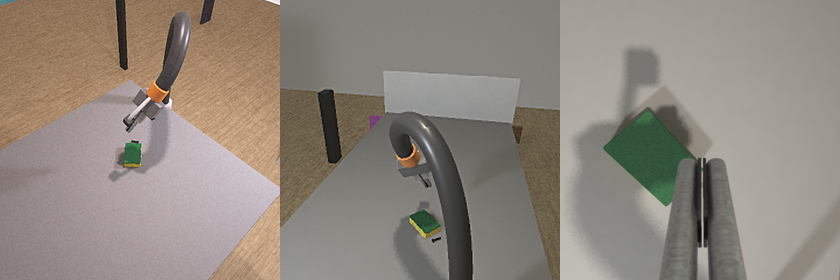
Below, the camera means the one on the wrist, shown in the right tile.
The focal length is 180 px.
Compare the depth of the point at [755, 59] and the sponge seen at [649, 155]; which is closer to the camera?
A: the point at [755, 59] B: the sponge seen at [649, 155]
B: the sponge seen at [649, 155]
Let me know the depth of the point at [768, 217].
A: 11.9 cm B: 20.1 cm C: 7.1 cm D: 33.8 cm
D: 33.8 cm
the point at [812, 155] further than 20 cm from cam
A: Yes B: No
A: Yes
